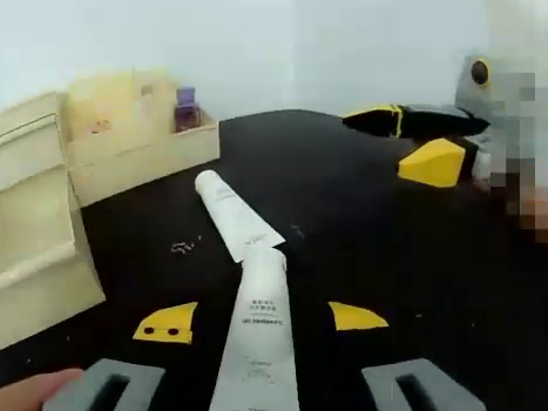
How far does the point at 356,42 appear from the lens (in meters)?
0.48

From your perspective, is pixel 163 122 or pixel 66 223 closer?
pixel 66 223

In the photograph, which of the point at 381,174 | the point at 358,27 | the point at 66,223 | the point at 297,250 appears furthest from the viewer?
the point at 358,27

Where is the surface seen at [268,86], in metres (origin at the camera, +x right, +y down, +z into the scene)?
(-0.015, -0.319, 0.614)

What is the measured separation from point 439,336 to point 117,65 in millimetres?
572

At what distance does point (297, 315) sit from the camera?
0.15 metres

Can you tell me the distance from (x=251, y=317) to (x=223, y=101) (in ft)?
1.79

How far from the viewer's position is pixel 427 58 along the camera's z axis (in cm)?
37.7

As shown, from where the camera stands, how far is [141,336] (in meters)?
0.07

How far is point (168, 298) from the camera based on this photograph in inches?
5.97

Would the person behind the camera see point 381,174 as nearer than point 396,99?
Yes

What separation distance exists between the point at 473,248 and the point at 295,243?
0.605ft

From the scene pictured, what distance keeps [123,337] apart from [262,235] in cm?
13.4

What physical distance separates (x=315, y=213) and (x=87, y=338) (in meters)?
0.23

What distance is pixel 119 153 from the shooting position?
0.824 ft

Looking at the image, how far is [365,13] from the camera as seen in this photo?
42.2 cm

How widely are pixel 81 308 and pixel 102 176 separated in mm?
176

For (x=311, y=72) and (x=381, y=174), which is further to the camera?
(x=311, y=72)

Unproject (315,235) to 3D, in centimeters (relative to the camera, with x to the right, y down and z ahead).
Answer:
(3.6, 2.6, 21.4)

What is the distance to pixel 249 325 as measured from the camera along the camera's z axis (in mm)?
104

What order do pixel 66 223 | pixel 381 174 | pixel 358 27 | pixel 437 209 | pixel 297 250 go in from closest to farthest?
pixel 66 223 < pixel 297 250 < pixel 437 209 < pixel 381 174 < pixel 358 27

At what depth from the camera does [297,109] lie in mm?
692

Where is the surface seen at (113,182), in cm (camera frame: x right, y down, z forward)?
(-19.8, -2.7, 26.0)
